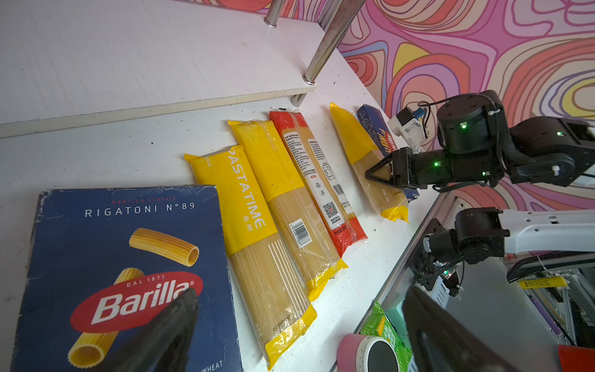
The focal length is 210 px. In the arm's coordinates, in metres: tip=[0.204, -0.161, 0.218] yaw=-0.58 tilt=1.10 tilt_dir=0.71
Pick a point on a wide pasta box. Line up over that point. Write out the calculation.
Wide pasta box: at (129, 301)
Spot straight below the gripper: (228, 314)
Gap right in the image ≈ -0.082 m
Gap up in the image ≈ 0.008 m
Image right, in the arm's axes = (cos(yaw), sin(yaw)) = (cos(-0.58), sin(-0.58)) = (0.836, -0.548)
Image up, in the arm's axes = (-sin(yaw), cos(yaw)) = (0.548, 0.836)
Move = gap right × image right + gap up × image up = -0.082 × (0.836, -0.548) + 0.008 × (0.548, 0.836) = (-0.064, 0.052) m
Target = tip + move = (0.204, -0.161) + (-0.064, 0.052) = (0.140, -0.109) m
Distance to move = √((-0.064)² + 0.052²) = 0.082 m
Lined up to begin with (within 0.02 m)? 0.082 ≥ 0.02, so no
